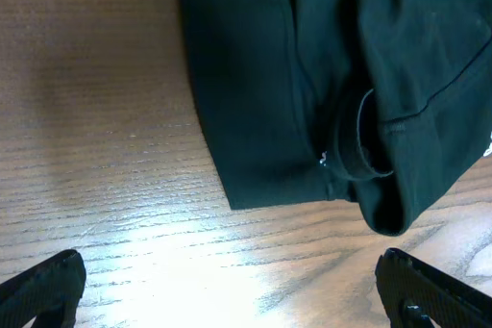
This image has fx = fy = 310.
Would the black fabric at pixel column 371, row 76 have to move leftward in the picture to reach its centre?
yes

Does dragging the black fabric at pixel column 371, row 76 leftward take it away from the middle of the image?
no

